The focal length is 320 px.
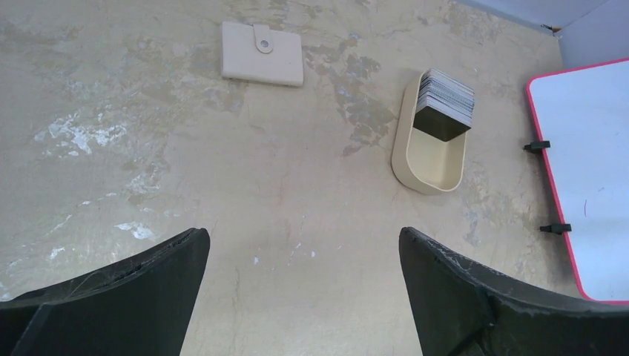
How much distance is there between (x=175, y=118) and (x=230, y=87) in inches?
3.07

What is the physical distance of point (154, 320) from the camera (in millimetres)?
98

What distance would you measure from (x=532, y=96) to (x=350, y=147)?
16.55 inches

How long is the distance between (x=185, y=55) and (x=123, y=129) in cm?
11.6

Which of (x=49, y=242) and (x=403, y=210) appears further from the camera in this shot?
(x=403, y=210)

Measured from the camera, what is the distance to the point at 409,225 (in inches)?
18.18

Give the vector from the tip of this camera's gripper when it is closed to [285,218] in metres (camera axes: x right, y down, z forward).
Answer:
(-0.033, 0.021, 0.244)

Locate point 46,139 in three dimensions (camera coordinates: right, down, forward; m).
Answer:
(-0.273, -0.042, 0.314)

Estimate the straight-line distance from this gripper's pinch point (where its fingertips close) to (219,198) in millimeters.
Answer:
244

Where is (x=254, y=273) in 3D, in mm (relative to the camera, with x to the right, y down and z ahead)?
(-74, 106, 365)

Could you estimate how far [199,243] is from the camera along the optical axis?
0.135 m

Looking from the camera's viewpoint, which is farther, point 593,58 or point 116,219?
point 593,58

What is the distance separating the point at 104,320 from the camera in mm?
75

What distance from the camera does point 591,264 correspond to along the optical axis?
51.8cm

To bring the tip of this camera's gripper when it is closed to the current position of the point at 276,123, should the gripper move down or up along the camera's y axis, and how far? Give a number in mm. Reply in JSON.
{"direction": "up", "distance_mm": 100}

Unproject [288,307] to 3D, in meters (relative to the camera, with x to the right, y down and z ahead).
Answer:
(-0.036, 0.148, 0.372)

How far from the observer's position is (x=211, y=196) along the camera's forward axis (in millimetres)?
364

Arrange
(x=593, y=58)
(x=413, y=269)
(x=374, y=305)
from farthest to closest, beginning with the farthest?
(x=593, y=58) → (x=374, y=305) → (x=413, y=269)

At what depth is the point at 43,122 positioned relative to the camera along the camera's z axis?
31.6cm

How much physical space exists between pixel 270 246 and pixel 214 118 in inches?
6.61

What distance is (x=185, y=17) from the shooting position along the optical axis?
396 mm

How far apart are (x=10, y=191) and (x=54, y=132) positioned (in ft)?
0.220

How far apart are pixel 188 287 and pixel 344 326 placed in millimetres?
314

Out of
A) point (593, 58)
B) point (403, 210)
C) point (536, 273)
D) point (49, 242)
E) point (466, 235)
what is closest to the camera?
point (49, 242)

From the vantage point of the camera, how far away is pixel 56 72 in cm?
33.0

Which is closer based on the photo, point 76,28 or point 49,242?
point 49,242

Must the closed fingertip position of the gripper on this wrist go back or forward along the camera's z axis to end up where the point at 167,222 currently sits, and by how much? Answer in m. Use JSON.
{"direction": "forward", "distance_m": 0.193}
